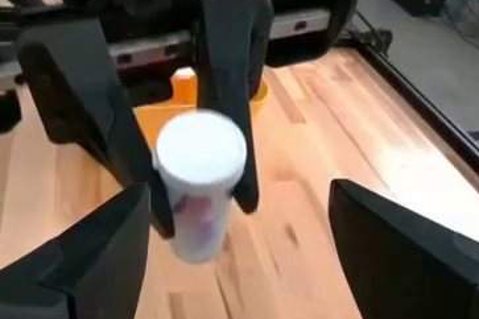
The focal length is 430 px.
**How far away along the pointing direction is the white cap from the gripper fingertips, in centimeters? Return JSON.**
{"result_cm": 1.9}

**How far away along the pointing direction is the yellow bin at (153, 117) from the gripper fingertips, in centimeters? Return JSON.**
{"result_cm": 29.3}

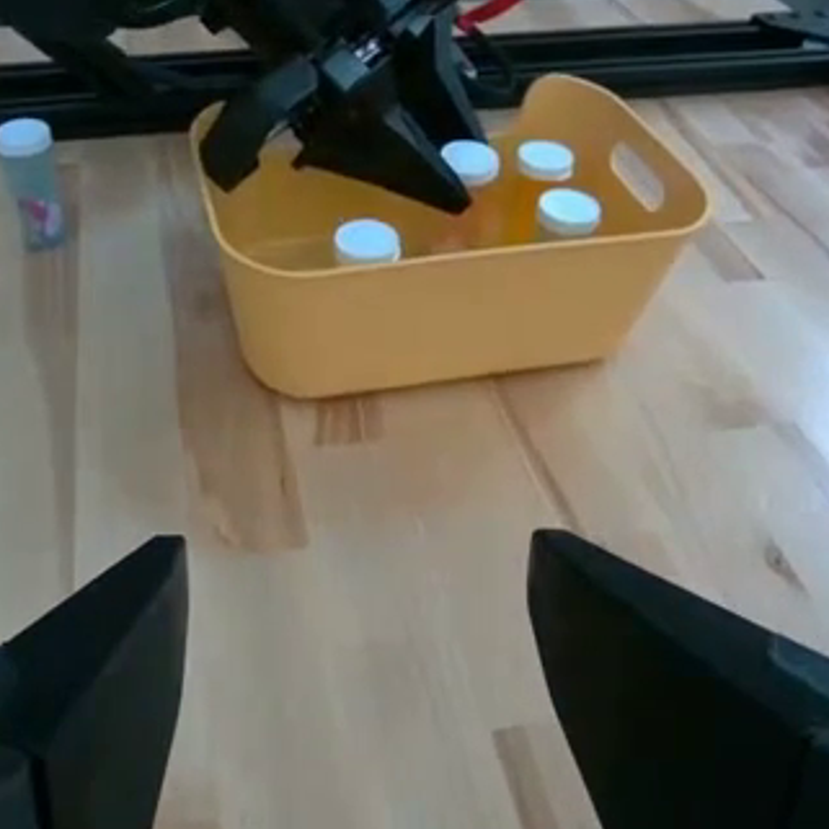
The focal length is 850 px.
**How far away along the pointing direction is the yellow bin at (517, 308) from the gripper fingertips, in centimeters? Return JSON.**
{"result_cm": 23.0}

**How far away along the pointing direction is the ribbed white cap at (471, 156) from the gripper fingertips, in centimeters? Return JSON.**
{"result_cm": 30.4}

